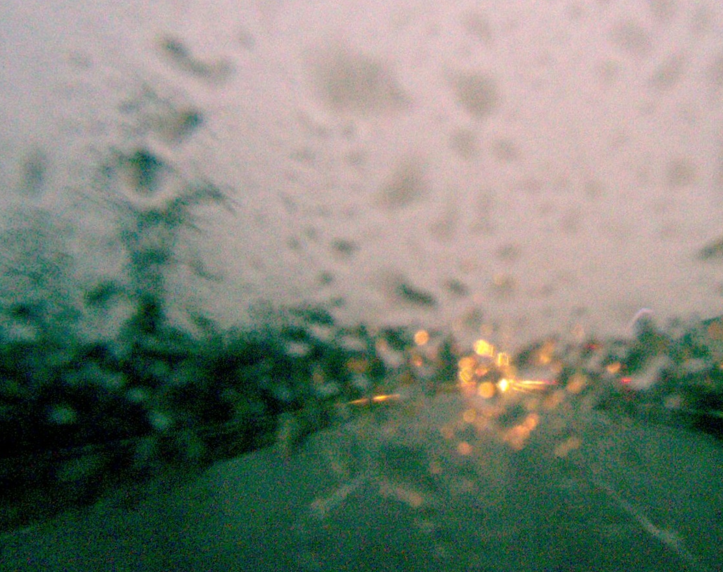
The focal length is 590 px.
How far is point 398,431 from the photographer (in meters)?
19.7

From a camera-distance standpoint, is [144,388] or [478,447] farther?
[144,388]

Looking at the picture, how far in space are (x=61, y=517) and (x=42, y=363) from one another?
63.4m

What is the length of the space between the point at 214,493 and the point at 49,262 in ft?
206

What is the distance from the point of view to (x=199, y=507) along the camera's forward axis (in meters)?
8.72

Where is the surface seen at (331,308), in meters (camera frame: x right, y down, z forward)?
(-2.73, 2.56, 66.67)

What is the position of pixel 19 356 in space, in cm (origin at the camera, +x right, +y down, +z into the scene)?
(-3379, 776, 6763)

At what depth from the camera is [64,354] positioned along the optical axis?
221 feet

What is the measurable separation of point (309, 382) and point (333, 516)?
32.6m

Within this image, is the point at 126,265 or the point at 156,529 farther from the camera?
the point at 126,265

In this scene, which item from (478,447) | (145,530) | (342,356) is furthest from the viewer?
(342,356)

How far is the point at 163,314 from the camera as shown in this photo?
29226 mm

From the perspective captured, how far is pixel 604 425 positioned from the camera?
18252 mm

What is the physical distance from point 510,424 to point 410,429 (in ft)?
11.9

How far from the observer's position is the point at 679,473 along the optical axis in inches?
347

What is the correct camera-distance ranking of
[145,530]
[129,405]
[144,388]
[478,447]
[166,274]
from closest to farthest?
[145,530] → [478,447] → [129,405] → [144,388] → [166,274]

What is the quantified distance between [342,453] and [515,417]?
1181 cm

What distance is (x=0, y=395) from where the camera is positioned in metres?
16.8

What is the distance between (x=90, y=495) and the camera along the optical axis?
10897mm

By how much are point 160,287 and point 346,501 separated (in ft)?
76.5

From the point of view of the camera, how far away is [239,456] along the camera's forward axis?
15.7 m

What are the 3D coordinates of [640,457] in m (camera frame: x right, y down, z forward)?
(5.61, 3.37, 10.76)
